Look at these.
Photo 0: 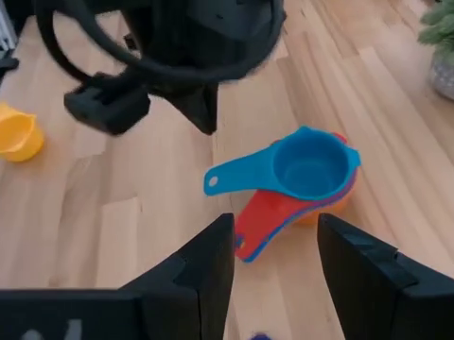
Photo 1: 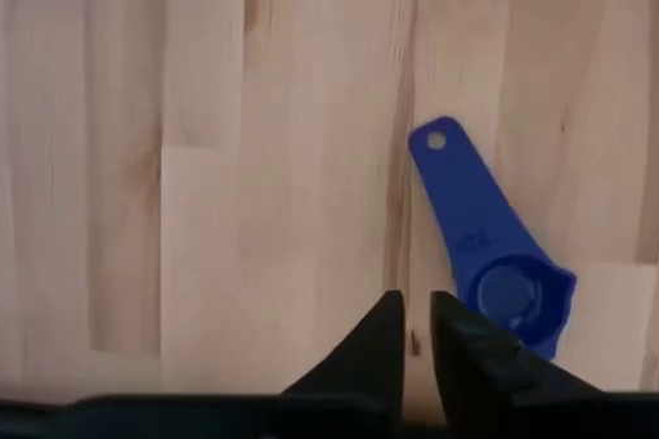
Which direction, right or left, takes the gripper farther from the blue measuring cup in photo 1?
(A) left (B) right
A
